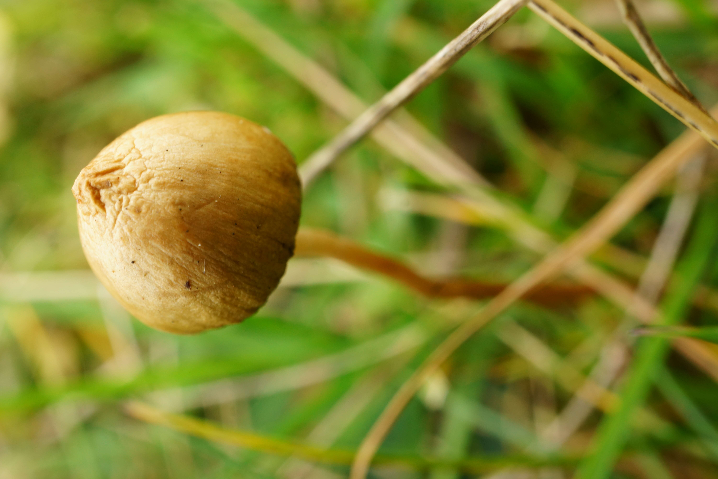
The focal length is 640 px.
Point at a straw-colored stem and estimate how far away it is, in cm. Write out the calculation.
Location: (314, 451)
Endpoints: (124, 408), (573, 462)
Size in pixels = sqrt((573 - 124)**2 + (462 - 408)**2) = 452 px
True size ~ 4.0 cm
Distance from the camera = focal length * true size / size in pixels = 640 * 4.0 / 452 = 5.7 cm
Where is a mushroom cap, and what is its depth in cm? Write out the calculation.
Location: (191, 219)
Endpoints: (98, 277), (290, 154)
Size in pixels = sqrt((290 - 98)**2 + (277 - 154)**2) = 228 px
True size ~ 1.5 cm
Distance from the camera = focal length * true size / size in pixels = 640 * 1.5 / 228 = 4.2 cm
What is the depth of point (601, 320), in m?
0.068
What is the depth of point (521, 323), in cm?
7.3
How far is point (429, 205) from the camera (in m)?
0.076
